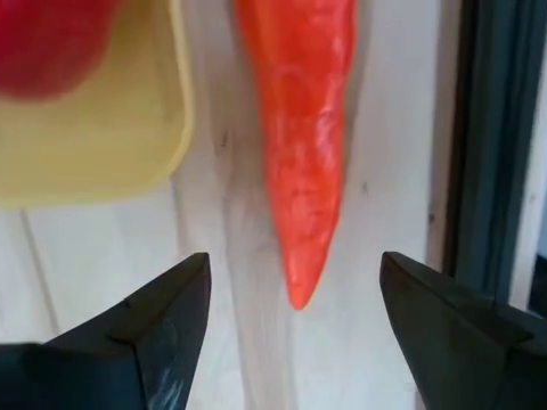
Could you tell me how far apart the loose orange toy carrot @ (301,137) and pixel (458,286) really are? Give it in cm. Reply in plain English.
Straight-line distance, the loose orange toy carrot @ (301,137) to pixel (458,286): 6.8 cm.
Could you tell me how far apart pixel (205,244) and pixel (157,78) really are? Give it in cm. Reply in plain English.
Straight-line distance, pixel (205,244) to pixel (157,78): 6.9 cm.
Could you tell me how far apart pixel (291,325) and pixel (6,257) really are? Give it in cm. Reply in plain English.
Straight-line distance, pixel (291,325) to pixel (6,257): 12.7 cm.
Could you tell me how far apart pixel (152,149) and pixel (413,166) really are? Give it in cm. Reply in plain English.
Straight-line distance, pixel (152,149) to pixel (413,166): 10.7 cm.
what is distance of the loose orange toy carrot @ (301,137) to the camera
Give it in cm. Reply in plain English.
From where the picture was taken, the loose orange toy carrot @ (301,137) is about 12.7 cm away.
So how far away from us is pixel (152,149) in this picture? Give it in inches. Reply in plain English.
The estimated depth of pixel (152,149) from the camera is 5.6 in.
